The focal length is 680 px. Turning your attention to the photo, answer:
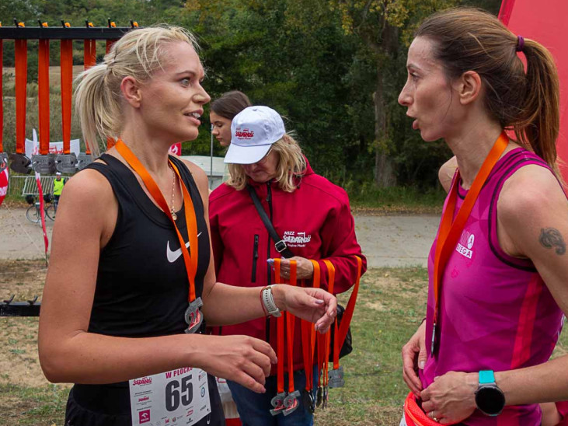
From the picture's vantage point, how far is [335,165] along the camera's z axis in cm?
2188

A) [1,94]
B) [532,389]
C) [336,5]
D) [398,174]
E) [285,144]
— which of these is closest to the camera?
[532,389]

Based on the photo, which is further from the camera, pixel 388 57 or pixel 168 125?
pixel 388 57

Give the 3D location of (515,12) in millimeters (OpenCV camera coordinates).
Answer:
(1272, -1103, 3677)

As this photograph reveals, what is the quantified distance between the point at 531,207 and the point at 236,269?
1879 millimetres

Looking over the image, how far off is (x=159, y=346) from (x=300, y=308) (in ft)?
2.21

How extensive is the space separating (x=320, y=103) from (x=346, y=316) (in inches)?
741

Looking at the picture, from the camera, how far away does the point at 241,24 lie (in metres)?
21.8

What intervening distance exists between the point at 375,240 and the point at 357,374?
25.1 ft

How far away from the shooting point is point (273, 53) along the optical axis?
21.6 m

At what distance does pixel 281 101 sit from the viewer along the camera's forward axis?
21.0m

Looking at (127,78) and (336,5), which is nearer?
(127,78)

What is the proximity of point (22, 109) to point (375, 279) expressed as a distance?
6.84 m

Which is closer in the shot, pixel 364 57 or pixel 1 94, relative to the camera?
pixel 1 94

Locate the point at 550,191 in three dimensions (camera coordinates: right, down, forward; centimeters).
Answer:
(65, -5, 163)

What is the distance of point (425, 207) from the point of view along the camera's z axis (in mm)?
18224

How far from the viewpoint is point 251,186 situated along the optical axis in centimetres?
334

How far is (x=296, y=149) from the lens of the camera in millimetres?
3352

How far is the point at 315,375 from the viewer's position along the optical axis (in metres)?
3.26

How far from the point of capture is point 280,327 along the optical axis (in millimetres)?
3117

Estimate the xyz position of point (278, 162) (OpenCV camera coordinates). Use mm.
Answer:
(-26, -248, 3308)

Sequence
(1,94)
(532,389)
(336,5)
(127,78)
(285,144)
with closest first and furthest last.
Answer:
(532,389), (127,78), (285,144), (1,94), (336,5)

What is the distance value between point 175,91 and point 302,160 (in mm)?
1345
